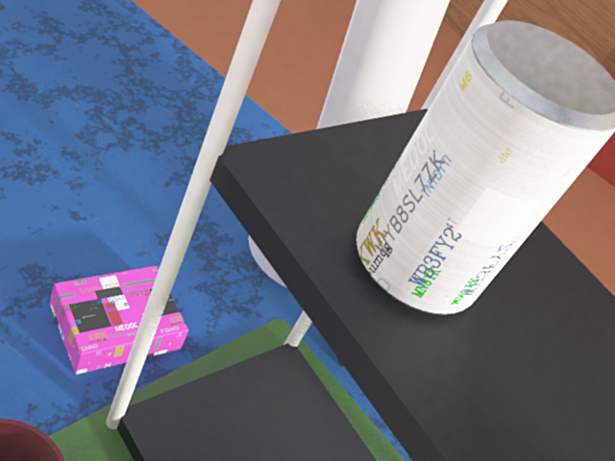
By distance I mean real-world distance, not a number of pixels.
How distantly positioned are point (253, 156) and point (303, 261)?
0.07 m

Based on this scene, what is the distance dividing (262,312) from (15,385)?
0.733ft

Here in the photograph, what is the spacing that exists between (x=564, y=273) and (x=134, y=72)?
0.59m

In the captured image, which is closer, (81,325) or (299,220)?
(299,220)

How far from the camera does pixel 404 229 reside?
13.12 inches

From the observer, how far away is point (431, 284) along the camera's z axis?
1.117 feet

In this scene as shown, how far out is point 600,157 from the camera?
106.48 inches

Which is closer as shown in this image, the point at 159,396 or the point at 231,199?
the point at 231,199

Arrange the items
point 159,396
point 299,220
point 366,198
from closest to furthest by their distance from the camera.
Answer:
point 299,220, point 366,198, point 159,396

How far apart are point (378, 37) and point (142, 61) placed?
39.4 centimetres

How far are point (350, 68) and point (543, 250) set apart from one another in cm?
24.7

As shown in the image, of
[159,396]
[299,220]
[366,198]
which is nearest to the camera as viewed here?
[299,220]

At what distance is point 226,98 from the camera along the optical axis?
35.8cm

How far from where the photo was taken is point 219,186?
0.39m

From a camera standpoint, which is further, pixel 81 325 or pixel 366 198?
pixel 81 325

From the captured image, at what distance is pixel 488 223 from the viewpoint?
31.3 cm

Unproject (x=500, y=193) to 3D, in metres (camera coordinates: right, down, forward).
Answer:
(0.075, -0.014, 0.302)

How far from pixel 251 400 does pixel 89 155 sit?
1.006 feet

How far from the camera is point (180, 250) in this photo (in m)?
0.43

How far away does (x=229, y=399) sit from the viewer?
0.60 m

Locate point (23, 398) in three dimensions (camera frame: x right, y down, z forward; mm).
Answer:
(-208, 123, 559)

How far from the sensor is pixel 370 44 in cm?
58.7

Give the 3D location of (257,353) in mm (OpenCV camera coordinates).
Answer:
(-44, 106, 661)
